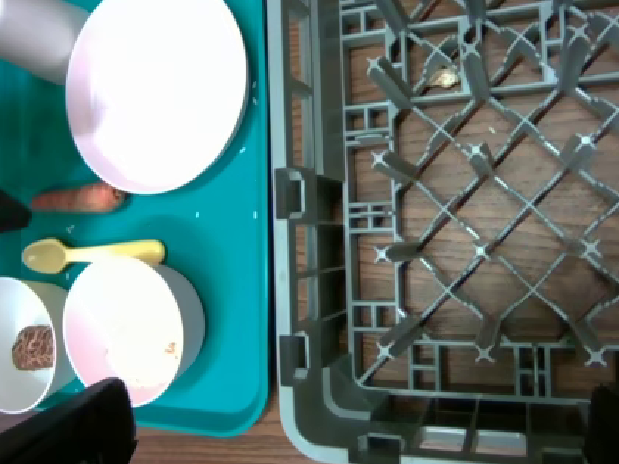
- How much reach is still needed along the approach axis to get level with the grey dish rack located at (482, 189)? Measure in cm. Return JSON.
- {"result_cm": 24.1}
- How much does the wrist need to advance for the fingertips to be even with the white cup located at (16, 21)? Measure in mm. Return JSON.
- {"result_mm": 342}
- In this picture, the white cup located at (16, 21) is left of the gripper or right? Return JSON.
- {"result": "left"}
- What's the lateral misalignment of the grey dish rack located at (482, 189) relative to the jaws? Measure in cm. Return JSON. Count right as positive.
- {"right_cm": 8.4}
